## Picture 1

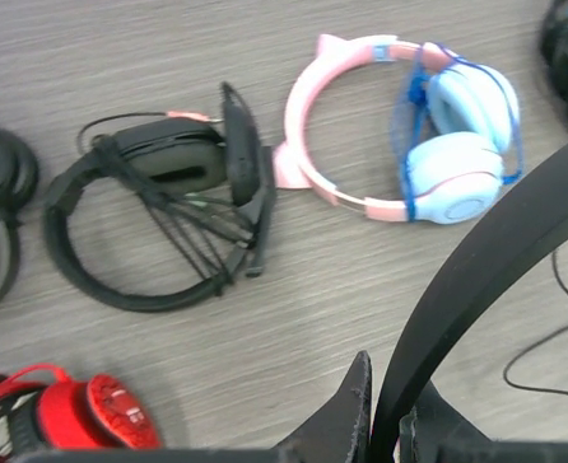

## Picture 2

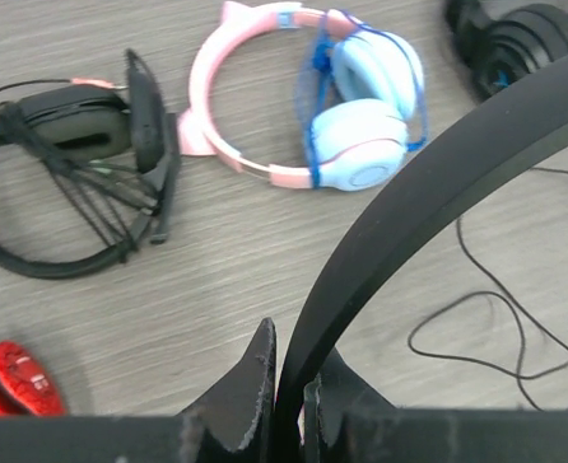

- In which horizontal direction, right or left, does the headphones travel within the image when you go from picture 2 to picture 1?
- right
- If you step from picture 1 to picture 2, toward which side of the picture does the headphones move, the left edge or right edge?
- left edge
